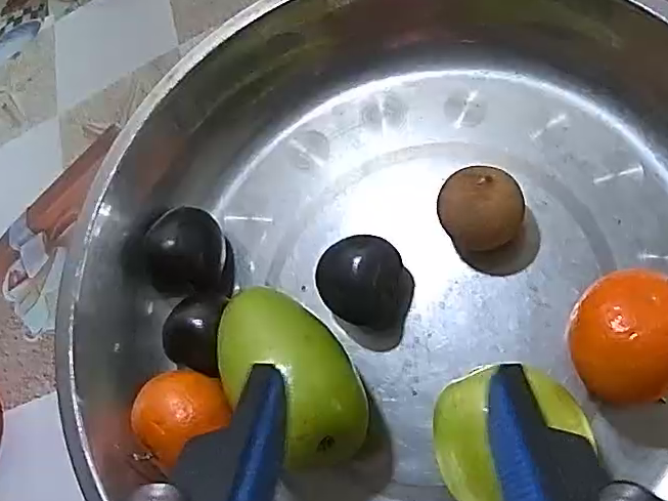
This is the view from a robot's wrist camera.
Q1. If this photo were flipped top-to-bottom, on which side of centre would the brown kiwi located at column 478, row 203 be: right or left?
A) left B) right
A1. B

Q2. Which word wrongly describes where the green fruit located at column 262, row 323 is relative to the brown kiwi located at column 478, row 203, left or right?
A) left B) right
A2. B

